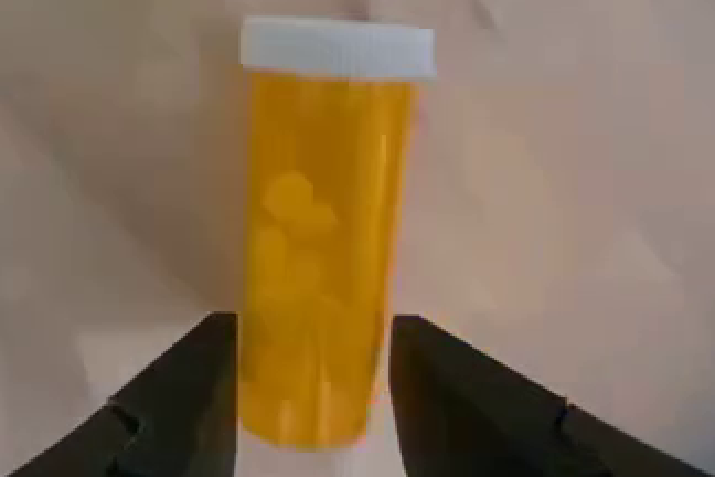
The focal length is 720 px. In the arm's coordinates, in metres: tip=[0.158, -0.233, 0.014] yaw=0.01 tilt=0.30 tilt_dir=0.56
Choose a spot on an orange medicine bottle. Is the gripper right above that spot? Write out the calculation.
Orange medicine bottle: at (323, 248)
Where the gripper would land: (324, 338)
Error right in the image ≈ -0.005 m
Error up in the image ≈ 0.017 m
Image right, in the arm's axes = (cos(yaw), sin(yaw)) = (cos(0.01), sin(0.01)) = (1.000, 0.010)
Image up, in the arm's axes = (-sin(yaw), cos(yaw)) = (-0.010, 1.000)
Move = error right × image right + error up × image up = -0.005 × (1.000, 0.010) + 0.017 × (-0.010, 1.000) = (-0.005, 0.017) m
Target = tip + move = (0.158, -0.233) + (-0.005, 0.017) = (0.153, -0.216) m
Distance to move = √((-0.005)² + 0.017²) = 0.018 m
Lined up (within 0.02 m)? 0.018 < 0.02, so yes
